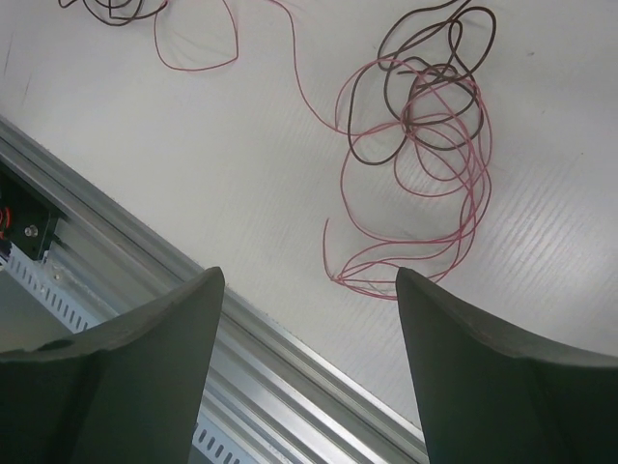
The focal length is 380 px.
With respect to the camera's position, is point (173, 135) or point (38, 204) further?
point (38, 204)

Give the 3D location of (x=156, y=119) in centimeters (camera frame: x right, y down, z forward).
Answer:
(-13.9, -10.7, 34.0)

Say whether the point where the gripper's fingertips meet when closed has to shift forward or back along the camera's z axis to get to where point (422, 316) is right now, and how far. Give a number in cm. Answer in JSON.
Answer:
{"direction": "back", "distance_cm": 3.3}

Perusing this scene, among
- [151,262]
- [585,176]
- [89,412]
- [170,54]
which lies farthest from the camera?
[151,262]

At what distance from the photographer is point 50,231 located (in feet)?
1.336

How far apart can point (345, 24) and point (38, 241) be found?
0.385m

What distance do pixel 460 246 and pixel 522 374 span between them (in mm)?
208

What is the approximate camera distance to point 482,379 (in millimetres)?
76

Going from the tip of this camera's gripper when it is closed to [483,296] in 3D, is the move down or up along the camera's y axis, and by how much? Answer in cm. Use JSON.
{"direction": "down", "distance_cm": 2.3}

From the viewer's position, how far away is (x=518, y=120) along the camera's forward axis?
236mm

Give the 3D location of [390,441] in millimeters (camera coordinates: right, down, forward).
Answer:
(63, 160, 294)

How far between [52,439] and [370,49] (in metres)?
0.275

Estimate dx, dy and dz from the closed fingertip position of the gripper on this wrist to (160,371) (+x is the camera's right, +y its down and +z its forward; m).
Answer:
(-0.035, 0.015, -0.058)

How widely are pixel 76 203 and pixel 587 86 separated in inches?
17.62

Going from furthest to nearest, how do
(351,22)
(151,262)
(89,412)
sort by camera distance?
(151,262) → (351,22) → (89,412)

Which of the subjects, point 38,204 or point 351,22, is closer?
point 351,22

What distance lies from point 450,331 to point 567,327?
198 millimetres

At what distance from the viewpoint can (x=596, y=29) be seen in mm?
216

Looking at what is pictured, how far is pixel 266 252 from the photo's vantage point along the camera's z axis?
31.4 cm

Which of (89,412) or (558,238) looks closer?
(89,412)

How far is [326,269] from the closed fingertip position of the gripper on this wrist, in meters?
0.147

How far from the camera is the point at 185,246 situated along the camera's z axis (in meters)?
0.345

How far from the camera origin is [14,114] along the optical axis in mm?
415

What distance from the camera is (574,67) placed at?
0.222 m

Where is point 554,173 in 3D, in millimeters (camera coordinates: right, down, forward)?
(152, -39, 231)

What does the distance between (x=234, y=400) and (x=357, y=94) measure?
0.283 meters

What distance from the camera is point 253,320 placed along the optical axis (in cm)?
32.8
